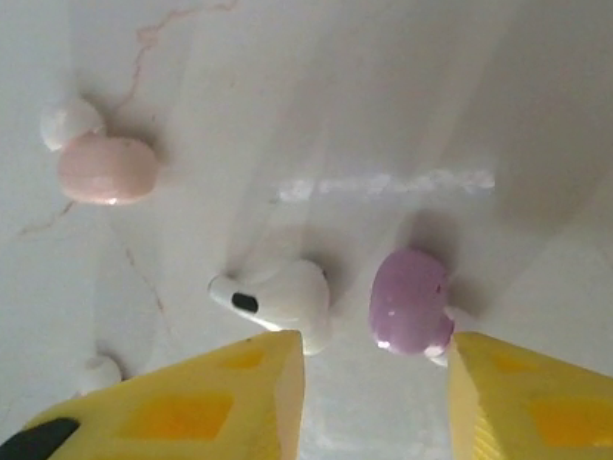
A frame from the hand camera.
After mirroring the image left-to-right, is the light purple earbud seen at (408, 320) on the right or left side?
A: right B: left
B: left
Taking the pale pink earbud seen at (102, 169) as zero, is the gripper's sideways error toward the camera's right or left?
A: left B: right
B: right
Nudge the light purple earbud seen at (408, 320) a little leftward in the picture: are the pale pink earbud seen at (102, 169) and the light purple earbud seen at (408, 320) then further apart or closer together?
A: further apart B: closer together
B: closer together
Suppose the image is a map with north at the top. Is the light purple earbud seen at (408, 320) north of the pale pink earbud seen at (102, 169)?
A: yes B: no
B: no
